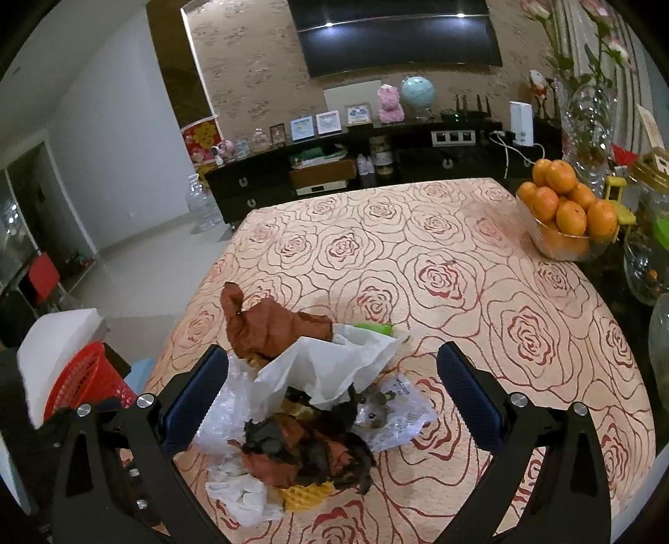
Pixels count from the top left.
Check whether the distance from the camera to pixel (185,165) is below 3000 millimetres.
Yes
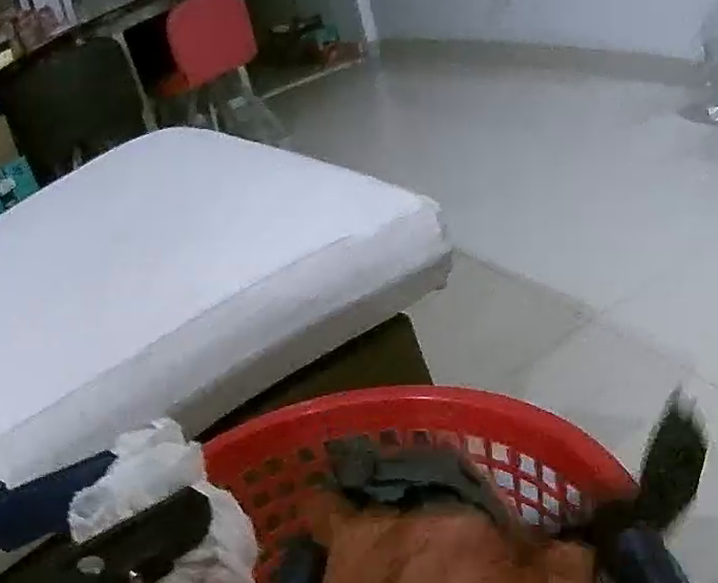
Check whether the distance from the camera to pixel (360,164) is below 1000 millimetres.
No
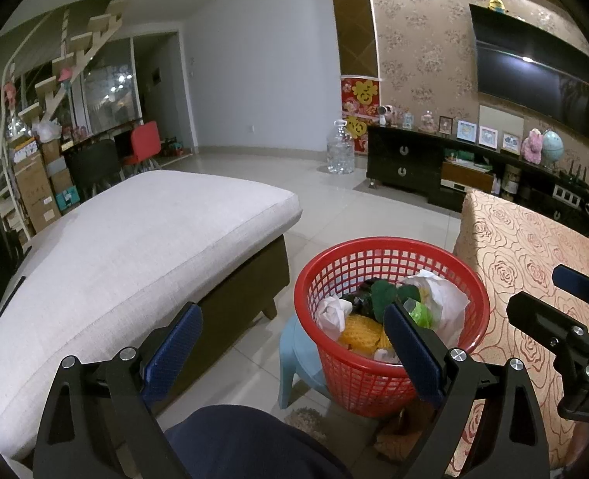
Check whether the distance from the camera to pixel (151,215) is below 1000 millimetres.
Yes
